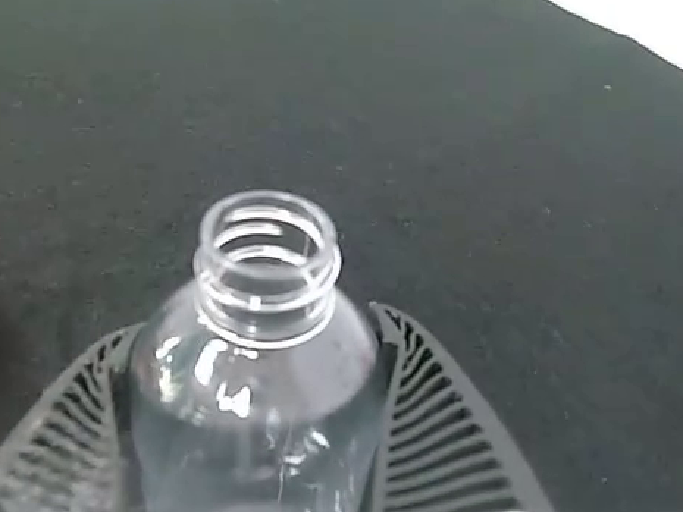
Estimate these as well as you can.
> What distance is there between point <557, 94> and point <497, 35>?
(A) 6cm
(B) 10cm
(A) 6cm
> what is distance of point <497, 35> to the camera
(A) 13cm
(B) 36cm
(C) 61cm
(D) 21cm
(B) 36cm
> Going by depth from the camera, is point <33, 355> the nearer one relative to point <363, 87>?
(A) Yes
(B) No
(A) Yes
